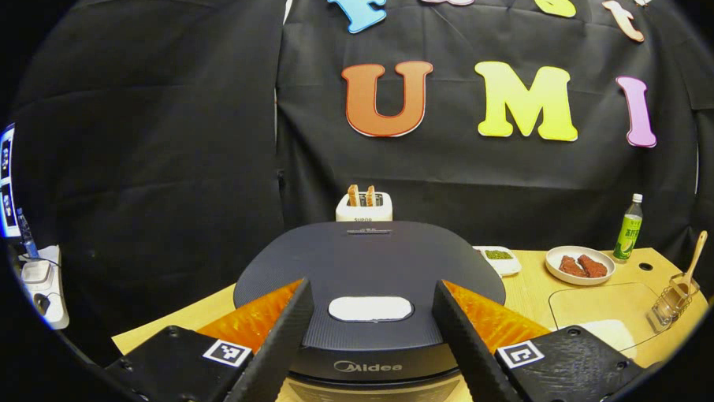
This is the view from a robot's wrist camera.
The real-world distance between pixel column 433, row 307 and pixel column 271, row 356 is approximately eleven centimetres.
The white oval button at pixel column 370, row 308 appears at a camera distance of fifteen centimetres.
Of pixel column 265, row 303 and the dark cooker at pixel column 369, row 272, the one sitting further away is the dark cooker at pixel column 369, row 272.
